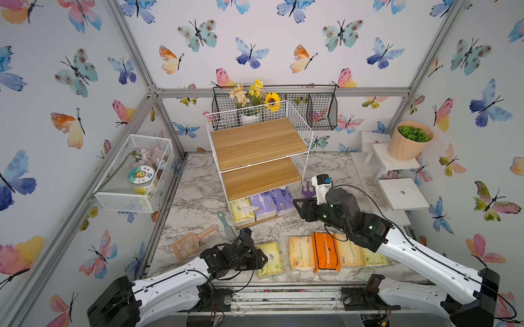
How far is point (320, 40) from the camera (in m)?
0.811
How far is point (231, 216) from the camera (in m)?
0.890
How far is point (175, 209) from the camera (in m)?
0.996
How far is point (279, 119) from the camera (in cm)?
77.8
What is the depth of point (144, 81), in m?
0.886
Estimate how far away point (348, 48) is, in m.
0.834
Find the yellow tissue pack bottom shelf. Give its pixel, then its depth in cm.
(243, 209), 90.9 cm
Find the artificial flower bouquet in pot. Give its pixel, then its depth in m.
(251, 100), 0.865 m
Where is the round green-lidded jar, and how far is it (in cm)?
(140, 177), 65.9 cm
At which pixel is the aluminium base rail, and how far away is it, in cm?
(327, 301), 75.9 cm
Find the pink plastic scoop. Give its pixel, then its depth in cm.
(188, 245), 88.8 cm
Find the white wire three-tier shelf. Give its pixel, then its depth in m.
(262, 149), 0.669 m
